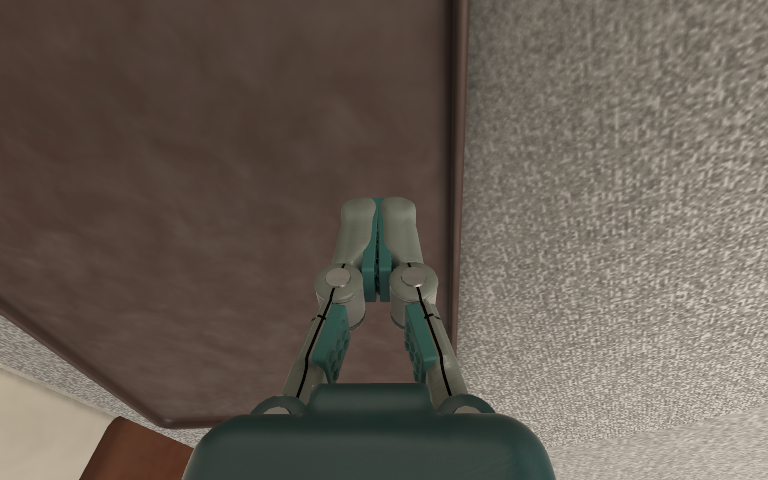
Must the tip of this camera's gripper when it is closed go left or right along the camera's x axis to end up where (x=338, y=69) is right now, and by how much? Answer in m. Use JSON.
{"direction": "left", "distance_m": 0.028}

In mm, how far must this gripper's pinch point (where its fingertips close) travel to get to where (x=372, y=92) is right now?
160

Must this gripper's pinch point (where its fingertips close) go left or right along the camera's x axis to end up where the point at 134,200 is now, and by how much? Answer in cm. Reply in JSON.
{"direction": "left", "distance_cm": 21.2}

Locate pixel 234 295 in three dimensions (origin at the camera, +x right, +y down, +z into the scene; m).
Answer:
(-0.164, 0.061, 0.393)

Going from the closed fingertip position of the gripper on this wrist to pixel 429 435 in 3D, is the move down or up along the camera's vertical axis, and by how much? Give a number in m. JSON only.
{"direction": "down", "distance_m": 0.032}

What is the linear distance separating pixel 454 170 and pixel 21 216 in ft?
1.25

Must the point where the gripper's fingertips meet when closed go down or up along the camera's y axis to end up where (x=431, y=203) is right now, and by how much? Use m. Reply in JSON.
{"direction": "up", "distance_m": 0.029}

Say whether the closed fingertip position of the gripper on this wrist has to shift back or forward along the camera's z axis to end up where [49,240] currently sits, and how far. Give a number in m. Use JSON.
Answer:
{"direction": "forward", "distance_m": 0.218}

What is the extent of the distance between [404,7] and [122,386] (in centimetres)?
62.6

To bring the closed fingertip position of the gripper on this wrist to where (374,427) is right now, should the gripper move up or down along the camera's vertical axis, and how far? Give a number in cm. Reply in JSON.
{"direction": "down", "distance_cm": 3.1}

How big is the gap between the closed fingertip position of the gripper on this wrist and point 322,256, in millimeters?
240

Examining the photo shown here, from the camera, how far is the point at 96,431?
2.29m

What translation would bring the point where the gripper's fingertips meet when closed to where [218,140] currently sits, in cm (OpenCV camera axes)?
(-12.3, -7.3, 14.9)

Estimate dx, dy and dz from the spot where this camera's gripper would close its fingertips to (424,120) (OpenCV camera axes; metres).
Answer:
(0.031, -0.084, 0.139)

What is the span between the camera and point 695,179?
30.4cm

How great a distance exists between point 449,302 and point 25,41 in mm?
392

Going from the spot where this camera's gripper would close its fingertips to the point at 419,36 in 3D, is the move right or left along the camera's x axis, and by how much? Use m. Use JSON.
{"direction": "right", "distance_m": 0.024}

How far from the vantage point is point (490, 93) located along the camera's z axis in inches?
10.07

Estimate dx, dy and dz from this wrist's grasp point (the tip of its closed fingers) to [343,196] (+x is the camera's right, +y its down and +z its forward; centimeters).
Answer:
(-3.3, -3.5, 18.4)

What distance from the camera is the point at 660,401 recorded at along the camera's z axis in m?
0.59
